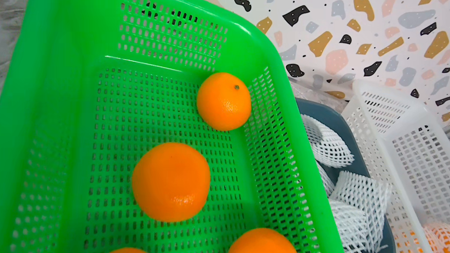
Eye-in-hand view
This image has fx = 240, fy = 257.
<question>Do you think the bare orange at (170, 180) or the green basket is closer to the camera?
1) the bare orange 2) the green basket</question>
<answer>1</answer>
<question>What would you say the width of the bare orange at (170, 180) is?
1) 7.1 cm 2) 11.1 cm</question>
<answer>1</answer>
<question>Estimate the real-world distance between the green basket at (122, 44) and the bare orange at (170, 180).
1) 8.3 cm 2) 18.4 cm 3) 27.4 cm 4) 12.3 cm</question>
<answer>2</answer>
